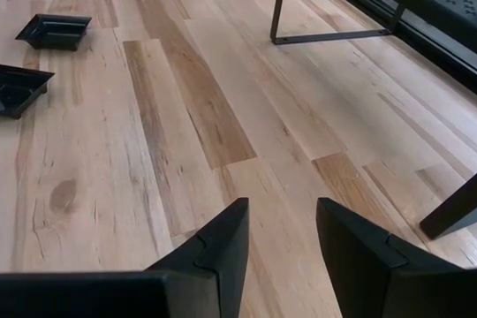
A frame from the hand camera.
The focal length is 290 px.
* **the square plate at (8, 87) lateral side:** left
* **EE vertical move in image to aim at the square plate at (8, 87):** up
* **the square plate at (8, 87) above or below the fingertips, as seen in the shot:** above
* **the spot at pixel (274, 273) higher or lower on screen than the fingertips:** lower
